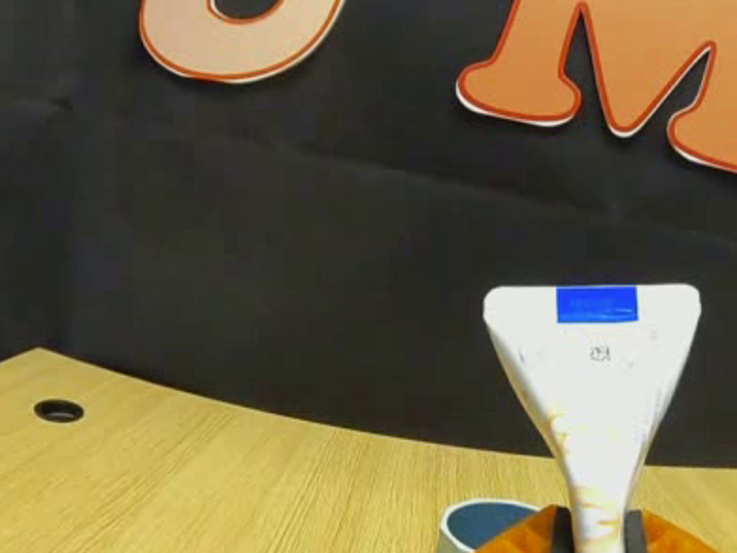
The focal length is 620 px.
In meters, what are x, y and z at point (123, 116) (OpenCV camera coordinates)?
(-0.318, -0.209, 0.684)

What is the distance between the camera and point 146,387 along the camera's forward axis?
0.726 m

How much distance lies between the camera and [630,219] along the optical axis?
57.9cm

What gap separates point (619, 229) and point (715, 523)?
1.251ft

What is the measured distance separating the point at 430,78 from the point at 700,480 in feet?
2.008

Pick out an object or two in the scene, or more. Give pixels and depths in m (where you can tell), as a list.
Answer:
- toothpaste tube [596, 378]: 0.127 m
- cup [483, 529]
- light wooden desktop [134, 510]: 0.466 m

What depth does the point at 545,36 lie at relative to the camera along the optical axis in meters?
0.553

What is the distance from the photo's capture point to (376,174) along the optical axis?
2.056 ft

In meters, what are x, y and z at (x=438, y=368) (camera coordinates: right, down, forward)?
(0.075, 0.116, 0.664)

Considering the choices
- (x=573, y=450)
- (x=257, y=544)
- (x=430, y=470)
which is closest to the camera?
(x=573, y=450)

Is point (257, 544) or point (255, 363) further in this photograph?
point (255, 363)

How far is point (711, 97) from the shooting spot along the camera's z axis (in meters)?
0.524

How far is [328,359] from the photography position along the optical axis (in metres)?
0.688

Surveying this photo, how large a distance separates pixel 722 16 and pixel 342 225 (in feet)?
1.593

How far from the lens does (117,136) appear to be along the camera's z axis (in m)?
0.689

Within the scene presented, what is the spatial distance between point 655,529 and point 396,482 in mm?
519

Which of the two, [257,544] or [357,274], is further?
[357,274]

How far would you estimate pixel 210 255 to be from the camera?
68.9 cm
